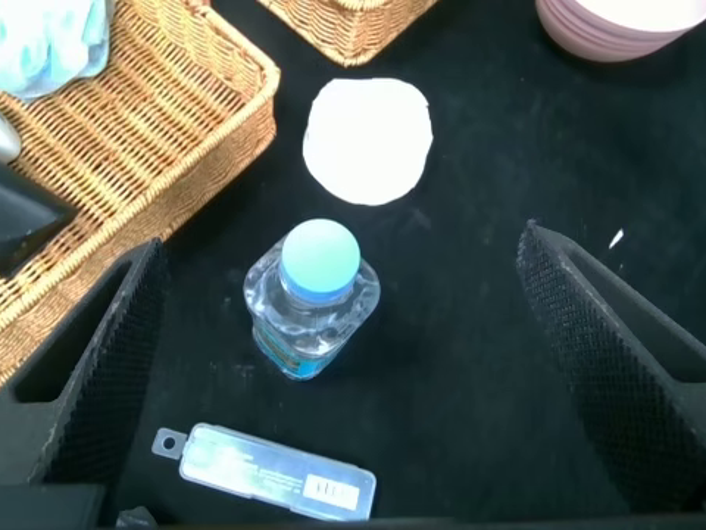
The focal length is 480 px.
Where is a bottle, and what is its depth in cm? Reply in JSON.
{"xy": [311, 281], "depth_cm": 18.5}
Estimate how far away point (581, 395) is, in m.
0.097
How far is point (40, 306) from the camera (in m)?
0.283
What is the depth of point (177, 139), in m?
0.369
